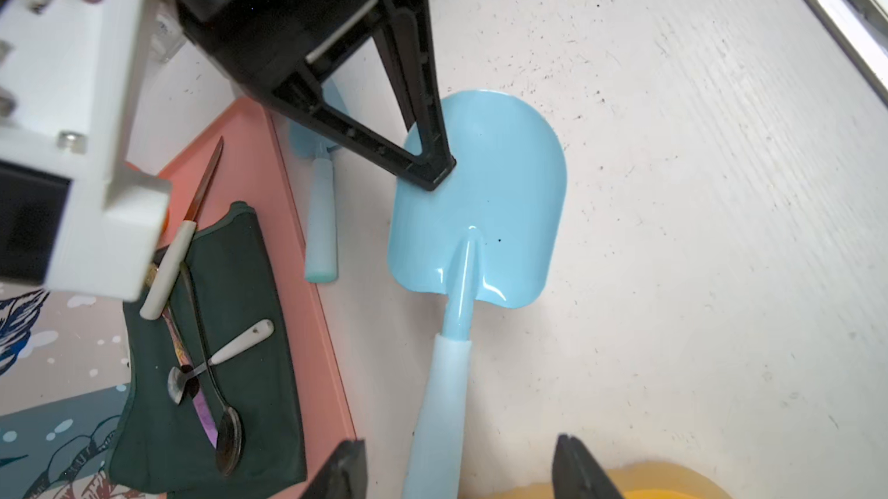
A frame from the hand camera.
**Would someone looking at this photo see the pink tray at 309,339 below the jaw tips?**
no

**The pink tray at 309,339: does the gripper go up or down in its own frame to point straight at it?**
down

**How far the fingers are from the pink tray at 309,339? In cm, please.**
28.9

